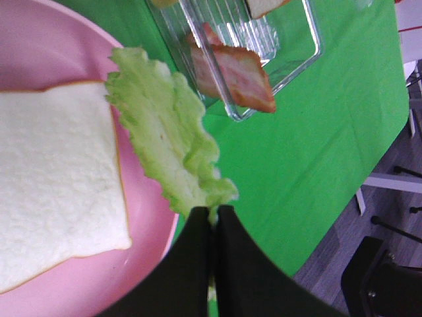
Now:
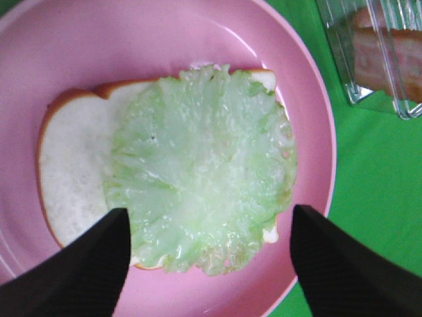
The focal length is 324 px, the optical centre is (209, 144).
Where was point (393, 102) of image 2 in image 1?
[225, 106]
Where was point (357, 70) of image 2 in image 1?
[198, 81]
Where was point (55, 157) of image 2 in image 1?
out of view
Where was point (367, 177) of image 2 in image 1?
[224, 175]
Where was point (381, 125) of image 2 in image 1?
[231, 127]
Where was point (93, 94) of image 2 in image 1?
out of view
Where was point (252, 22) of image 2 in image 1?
[78, 37]
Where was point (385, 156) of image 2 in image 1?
[238, 154]
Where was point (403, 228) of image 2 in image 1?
[262, 215]
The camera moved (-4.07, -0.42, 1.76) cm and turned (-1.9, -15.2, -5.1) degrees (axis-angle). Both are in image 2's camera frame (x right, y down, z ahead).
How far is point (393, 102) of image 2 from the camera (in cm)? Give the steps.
Same point in image 1: (225, 106)
Lens distortion: small
Without the rotation = (225, 106) rotated by (1.9, 15.2, 5.1) degrees = (319, 98)
Shift in x = 319 - 393 = -74 px
Pixels from centre = 319 - 209 = 110 px
Depth = (focal length * move right - pixels from centre * move ahead) / shift = (324 * (-4.07) - 110 * 1.76) / (-74) = (-1318.68 - 193.6) / (-74) = -1512.28 / (-74) = 20.4 cm
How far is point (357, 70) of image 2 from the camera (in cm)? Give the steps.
Same point in image 1: (198, 81)
Lens distortion: small
Without the rotation = (198, 81) rotated by (1.9, 15.2, 5.1) degrees = (292, 71)
Shift in x = 292 - 357 = -65 px
Pixels from centre = 292 - 209 = 83 px
Depth = (focal length * move right - pixels from centre * move ahead) / shift = (324 * (-4.07) - 83 * 1.76) / (-65) = (-1318.68 - 146.08) / (-65) = -1464.76 / (-65) = 22.5 cm
